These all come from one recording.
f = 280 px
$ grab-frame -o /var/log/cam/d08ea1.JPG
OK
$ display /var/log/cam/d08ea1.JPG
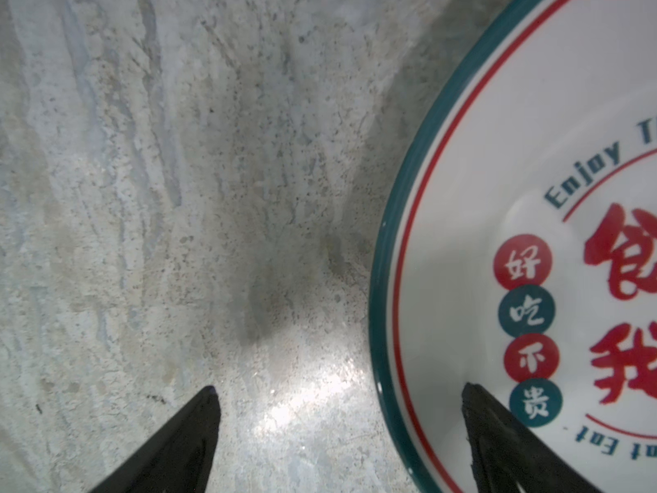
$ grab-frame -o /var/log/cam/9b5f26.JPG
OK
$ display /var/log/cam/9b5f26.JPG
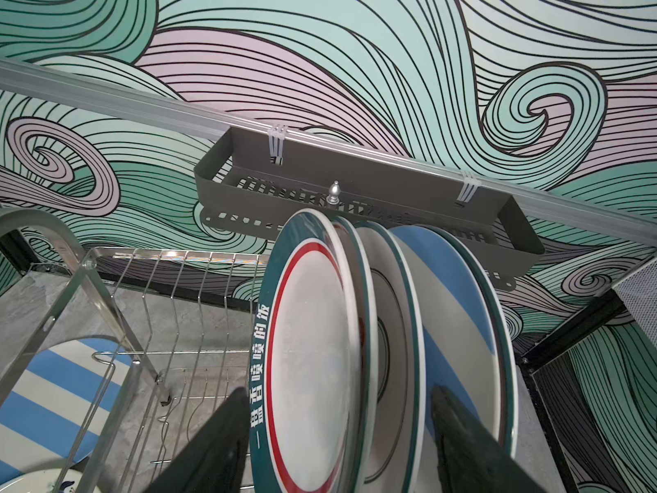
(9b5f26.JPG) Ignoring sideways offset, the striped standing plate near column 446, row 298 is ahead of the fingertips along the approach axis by 7.4 cm.
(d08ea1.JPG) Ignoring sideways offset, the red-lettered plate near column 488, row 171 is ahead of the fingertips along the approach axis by 2.0 cm.
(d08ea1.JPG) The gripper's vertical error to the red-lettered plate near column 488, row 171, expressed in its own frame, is 6.8 cm up.
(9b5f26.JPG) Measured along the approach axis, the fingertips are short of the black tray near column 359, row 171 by 32.8 cm.
